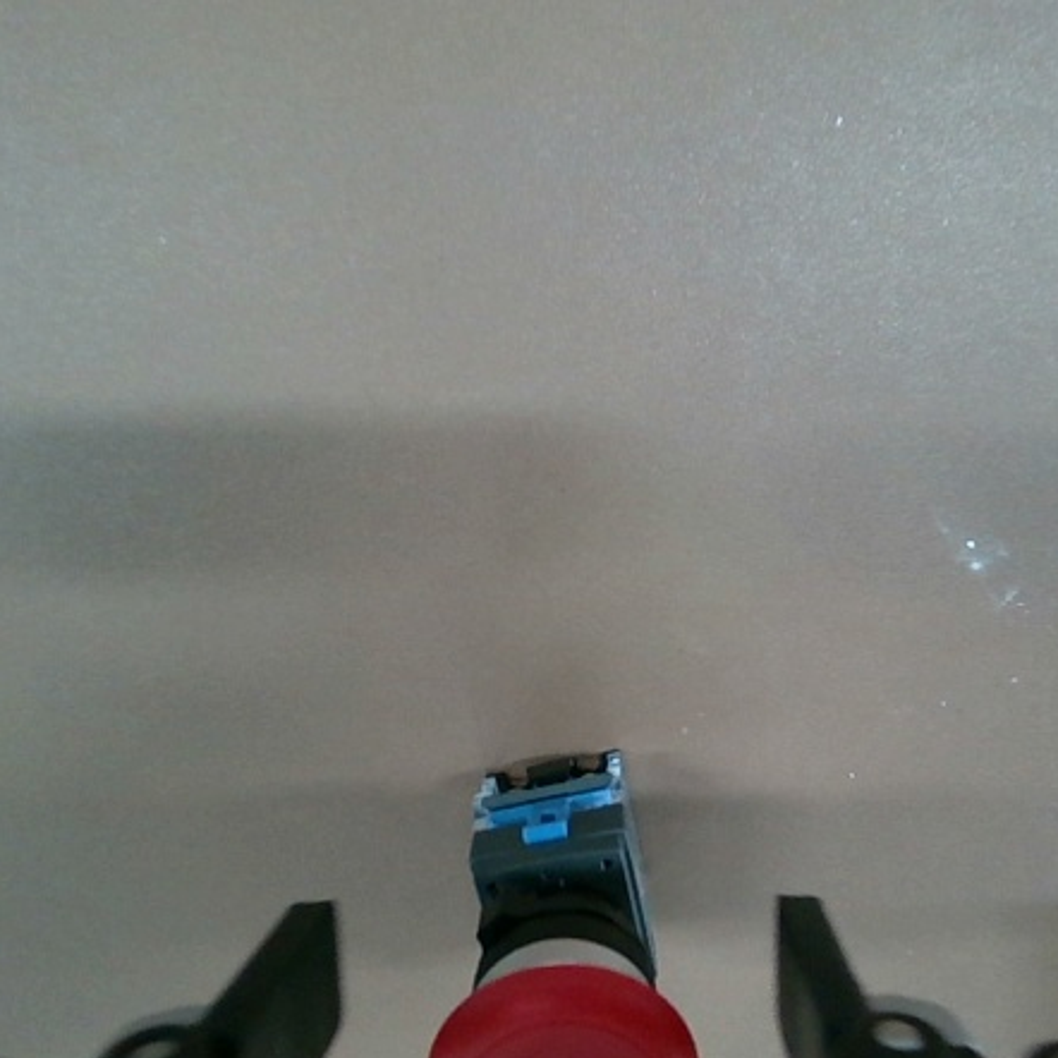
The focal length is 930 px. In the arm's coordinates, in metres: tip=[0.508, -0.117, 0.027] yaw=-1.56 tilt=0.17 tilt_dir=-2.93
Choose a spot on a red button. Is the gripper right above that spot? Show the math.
Red button: pixel (561, 1018)
Going straight down, the gripper lands at: (559, 935)
Offset right in the image ≈ 0.001 m
Offset up in the image ≈ 0.014 m (measured in the arm's xy plane; from this camera angle, the point appears below the landing spot)
Image right, in the arm's axes = (cos(yaw), sin(yaw)) = (cos(-1.56), sin(-1.56)) = (0.011, -1.000)
Image up, in the arm's axes = (-sin(yaw), cos(yaw)) = (1.000, 0.011)
Move = offset right × image right + offset up × image up = 0.001 × (0.011, -1.000) + 0.014 × (1.000, 0.011) = (0.014, -0.001) m
Goal = tip + move = (0.508, -0.117) + (0.014, -0.001) = (0.522, -0.118) m
Length of the move = √(0.014² + (-0.001)²) = 0.014 m
Lined up (within 0.02 m)? 0.014 < 0.02, so yes
